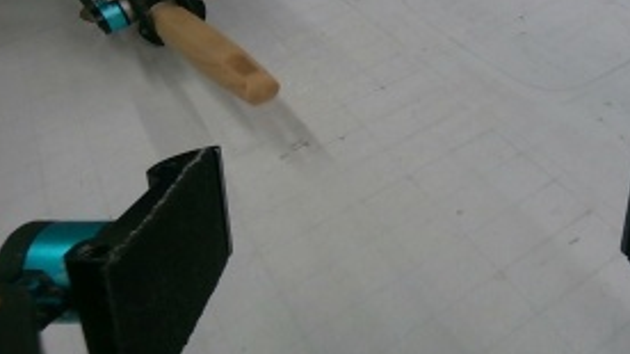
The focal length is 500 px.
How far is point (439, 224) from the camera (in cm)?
19.9
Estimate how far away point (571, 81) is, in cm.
25.2
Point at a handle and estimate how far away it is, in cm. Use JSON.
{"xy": [215, 55], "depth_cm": 22.8}
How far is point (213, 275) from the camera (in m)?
0.096
